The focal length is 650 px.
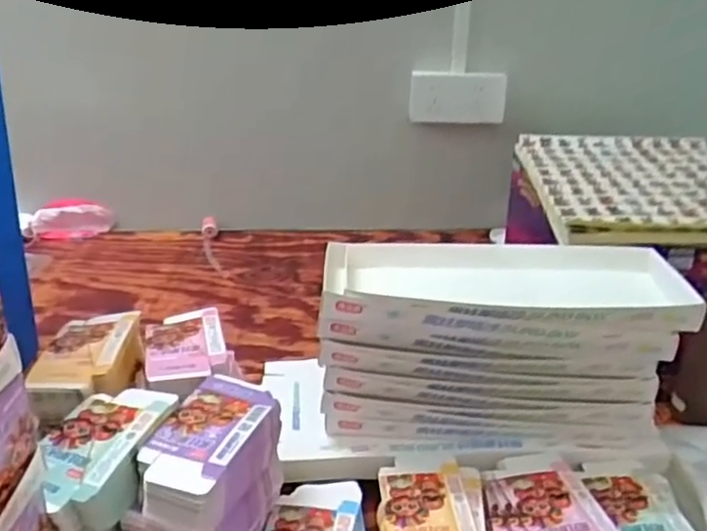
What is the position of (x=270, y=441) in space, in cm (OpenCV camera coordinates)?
(-7.7, 16.4, 60.2)

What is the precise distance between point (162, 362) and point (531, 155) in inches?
27.24

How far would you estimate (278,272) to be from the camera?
1177mm

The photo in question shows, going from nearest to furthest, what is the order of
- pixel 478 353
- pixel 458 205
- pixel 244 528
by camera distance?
pixel 244 528 → pixel 478 353 → pixel 458 205

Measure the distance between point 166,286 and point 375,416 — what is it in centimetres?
58.3

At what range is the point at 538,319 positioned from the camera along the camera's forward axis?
2.029 ft

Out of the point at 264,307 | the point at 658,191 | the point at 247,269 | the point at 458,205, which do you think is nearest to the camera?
the point at 658,191

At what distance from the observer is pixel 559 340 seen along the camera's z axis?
0.64 metres

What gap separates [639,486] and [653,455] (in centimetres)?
5.3

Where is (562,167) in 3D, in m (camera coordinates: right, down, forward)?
(0.318, -0.150, 1.016)

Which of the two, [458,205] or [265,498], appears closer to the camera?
[265,498]

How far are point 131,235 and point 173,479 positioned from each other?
89.5 cm

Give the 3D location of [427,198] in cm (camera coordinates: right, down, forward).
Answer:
(14.8, -13.5, 132.2)

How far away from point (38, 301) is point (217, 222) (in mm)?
424

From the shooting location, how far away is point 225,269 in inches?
47.05

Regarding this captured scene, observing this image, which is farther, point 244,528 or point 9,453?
point 244,528

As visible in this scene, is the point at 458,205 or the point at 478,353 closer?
the point at 478,353

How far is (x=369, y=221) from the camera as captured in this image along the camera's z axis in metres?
1.35

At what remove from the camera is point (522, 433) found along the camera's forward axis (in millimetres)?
706

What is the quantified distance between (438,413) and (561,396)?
126 millimetres

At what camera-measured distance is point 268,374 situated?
83.4cm

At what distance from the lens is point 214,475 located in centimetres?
52.1

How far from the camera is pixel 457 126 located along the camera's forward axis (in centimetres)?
124.7
